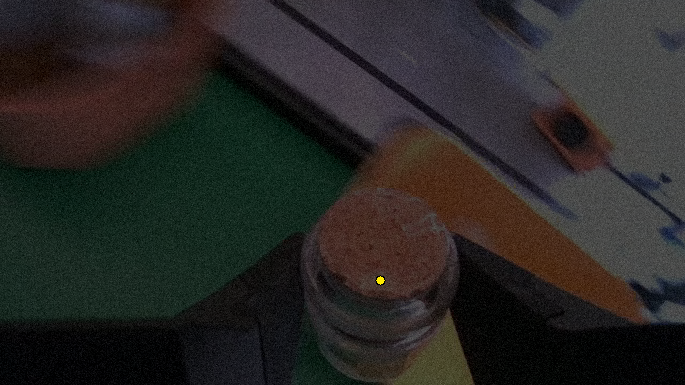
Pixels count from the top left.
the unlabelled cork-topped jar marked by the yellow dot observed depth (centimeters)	7.7
